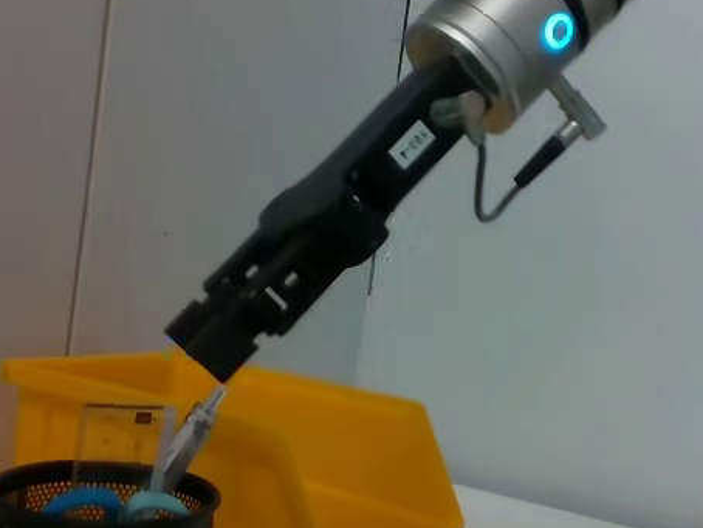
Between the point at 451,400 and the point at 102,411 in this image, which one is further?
the point at 451,400

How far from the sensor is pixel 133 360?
22.90 inches

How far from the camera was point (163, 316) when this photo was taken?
0.657 m

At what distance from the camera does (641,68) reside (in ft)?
2.698

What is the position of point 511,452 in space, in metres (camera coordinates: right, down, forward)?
(0.147, 0.173, 0.858)

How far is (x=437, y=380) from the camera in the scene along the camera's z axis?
89.7 centimetres

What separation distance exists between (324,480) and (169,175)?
0.769 feet

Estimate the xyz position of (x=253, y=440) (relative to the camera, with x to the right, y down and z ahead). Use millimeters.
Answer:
(-44, 79, 423)

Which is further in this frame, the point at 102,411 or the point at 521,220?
the point at 521,220

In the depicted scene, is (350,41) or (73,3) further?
(350,41)

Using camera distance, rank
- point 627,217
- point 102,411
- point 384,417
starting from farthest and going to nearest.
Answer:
1. point 627,217
2. point 384,417
3. point 102,411

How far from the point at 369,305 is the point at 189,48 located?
0.365 metres

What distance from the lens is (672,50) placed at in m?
0.812

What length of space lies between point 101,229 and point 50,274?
4.7cm

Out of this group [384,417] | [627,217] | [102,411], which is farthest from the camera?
[627,217]

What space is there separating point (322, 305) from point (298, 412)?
11.90 inches

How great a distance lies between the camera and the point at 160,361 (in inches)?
23.74

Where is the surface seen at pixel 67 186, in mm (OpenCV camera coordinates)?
(-167, -45, 563)

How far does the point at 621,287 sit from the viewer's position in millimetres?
821

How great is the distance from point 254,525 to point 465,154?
1.775 feet

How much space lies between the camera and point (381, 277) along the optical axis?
92.8cm

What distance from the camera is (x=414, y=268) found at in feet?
2.995

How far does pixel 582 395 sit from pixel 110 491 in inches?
22.98
